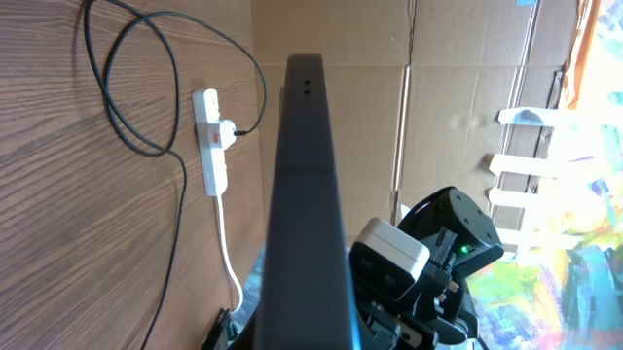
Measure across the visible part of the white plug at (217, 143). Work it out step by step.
Physical size ~ 20.2 cm
Edge pixels: (210, 89), (224, 191)
Apparent size = sqrt((224 - 210)**2 + (191 - 89)**2) = 103 px
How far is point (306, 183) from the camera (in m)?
0.09
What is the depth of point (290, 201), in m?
0.09
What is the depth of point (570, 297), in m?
1.09
